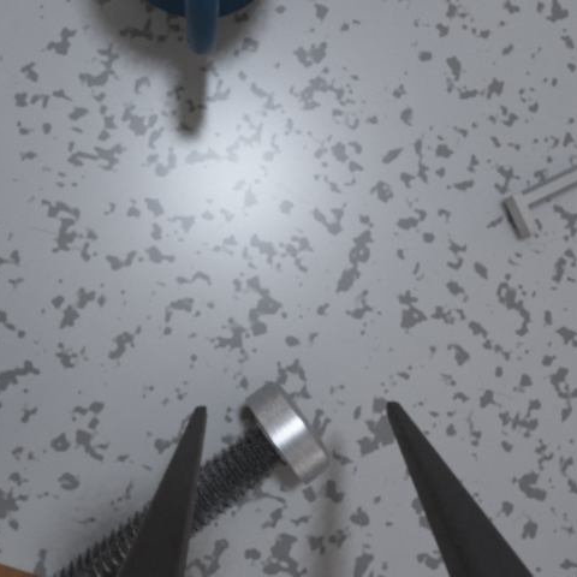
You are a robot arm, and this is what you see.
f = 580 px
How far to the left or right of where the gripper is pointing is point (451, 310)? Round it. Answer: Right 0.07 meters
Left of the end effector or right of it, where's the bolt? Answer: Left
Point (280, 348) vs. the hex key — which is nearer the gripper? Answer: Point (280, 348)
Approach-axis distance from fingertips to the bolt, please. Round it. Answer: 0.02 meters
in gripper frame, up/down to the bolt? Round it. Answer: Down 0.04 meters
